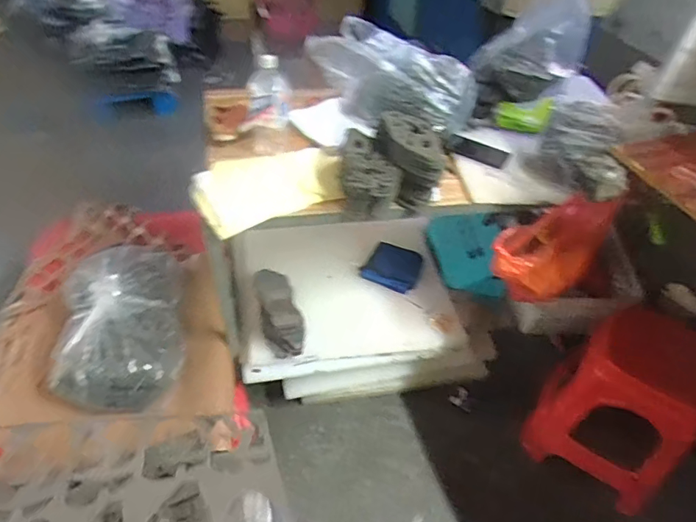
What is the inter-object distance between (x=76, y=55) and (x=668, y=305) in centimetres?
229.1

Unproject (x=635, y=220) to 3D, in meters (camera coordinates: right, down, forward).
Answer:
(0.666, -0.095, 1.116)

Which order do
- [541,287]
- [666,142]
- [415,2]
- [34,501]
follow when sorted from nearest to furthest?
[34,501]
[666,142]
[541,287]
[415,2]

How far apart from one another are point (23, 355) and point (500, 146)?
1272mm

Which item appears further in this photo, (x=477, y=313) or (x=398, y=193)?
(x=477, y=313)

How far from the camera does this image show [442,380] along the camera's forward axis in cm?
152.1

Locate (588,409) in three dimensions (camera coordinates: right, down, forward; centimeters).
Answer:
(57.8, 35.8, 115.8)

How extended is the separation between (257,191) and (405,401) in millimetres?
796

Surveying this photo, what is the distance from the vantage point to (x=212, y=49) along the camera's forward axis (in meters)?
2.37

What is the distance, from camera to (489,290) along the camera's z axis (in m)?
1.46

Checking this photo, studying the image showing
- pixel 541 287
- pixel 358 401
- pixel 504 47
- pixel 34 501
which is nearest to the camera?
pixel 34 501

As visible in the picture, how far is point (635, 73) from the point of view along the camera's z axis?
1059 mm

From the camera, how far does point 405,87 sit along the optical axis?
3.666 ft

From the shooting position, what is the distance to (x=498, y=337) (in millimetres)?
1469

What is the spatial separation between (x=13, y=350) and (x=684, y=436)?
1.62 meters

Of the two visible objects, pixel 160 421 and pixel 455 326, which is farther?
pixel 455 326

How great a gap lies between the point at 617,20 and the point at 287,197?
1.44 metres

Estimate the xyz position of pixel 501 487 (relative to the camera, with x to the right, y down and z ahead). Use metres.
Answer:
(0.413, 0.610, 1.295)

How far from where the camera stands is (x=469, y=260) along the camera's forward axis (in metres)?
1.47

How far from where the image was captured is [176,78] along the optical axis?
2.27 metres

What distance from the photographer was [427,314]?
1.36 m

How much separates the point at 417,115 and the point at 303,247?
0.57m

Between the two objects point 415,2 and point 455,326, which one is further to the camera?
point 415,2
